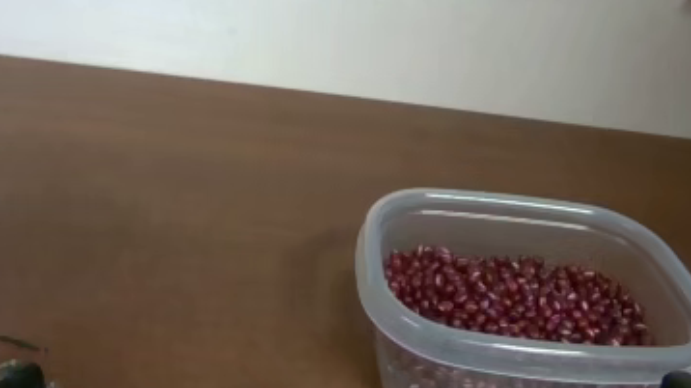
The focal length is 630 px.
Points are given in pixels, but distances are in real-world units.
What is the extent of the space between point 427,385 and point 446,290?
0.054 metres

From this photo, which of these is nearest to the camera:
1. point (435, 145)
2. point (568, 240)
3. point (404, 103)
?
point (568, 240)

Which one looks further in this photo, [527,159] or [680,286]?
[527,159]

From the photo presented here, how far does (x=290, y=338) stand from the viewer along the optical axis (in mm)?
339

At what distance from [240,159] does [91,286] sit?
0.563 feet

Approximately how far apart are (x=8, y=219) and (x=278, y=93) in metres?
0.283

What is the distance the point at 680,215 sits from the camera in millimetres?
507

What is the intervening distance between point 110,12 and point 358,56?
0.775 feet

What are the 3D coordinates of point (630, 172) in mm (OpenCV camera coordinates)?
(258, -19, 561)

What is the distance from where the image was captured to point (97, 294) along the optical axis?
0.348 m

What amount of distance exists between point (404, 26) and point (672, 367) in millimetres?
411

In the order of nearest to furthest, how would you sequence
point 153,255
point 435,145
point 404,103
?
point 153,255 < point 435,145 < point 404,103

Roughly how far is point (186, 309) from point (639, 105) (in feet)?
1.645

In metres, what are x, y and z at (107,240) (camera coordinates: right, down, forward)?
(-0.146, 0.028, 0.388)

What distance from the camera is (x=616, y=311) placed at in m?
0.321

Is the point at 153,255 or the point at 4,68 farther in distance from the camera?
the point at 4,68

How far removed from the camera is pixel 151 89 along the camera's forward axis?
1.906 ft

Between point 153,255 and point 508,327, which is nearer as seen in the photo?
point 508,327

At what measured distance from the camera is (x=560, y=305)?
31.9 cm

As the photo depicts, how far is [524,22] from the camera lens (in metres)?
0.583

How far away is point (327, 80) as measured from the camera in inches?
24.30

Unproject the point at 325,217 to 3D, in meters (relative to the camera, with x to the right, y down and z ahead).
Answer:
(-0.014, 0.016, 0.440)

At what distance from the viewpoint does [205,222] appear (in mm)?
416
